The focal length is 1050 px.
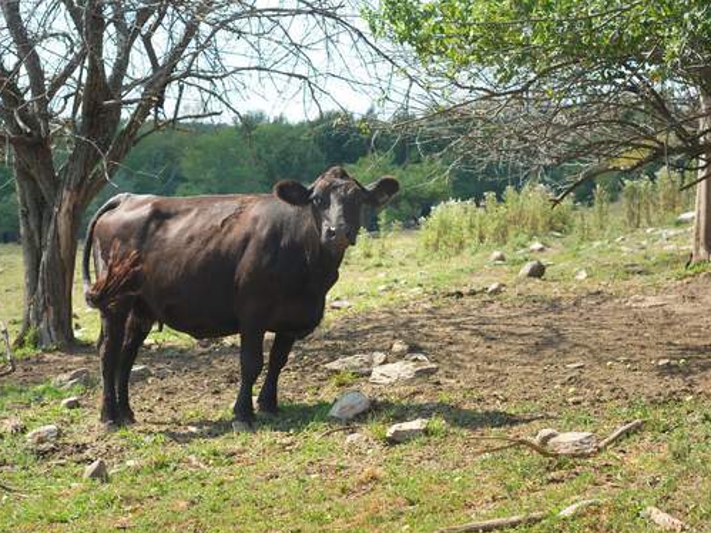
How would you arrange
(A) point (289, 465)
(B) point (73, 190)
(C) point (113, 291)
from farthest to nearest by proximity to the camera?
(B) point (73, 190), (C) point (113, 291), (A) point (289, 465)

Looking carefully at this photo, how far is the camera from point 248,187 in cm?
5300

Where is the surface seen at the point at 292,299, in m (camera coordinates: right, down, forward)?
(-0.49, 0.26, 8.23)

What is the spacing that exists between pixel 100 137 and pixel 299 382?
16.6 ft

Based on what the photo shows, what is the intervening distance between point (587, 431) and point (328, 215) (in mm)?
2494

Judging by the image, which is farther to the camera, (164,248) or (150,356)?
(150,356)

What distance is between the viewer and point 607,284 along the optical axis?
1431cm

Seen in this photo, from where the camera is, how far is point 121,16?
10.7 meters

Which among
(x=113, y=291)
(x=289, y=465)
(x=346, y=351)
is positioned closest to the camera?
(x=289, y=465)

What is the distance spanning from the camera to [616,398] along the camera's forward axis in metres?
7.85

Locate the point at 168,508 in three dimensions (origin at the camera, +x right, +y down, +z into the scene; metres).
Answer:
(-1.17, 1.51, 6.52)

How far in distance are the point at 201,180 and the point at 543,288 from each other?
41.7 metres

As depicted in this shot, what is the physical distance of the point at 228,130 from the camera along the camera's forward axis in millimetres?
59414

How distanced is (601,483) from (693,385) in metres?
2.27

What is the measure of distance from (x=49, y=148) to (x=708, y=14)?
342 inches

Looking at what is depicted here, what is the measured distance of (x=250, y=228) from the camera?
8.47 metres

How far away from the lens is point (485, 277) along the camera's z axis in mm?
16468

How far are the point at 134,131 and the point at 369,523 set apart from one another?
27.5ft

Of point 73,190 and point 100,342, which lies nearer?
point 100,342

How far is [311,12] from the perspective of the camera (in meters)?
10.6

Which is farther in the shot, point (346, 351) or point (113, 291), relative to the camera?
point (346, 351)

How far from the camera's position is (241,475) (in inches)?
277

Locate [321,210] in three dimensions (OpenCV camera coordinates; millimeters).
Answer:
(-265, -435, 8099)
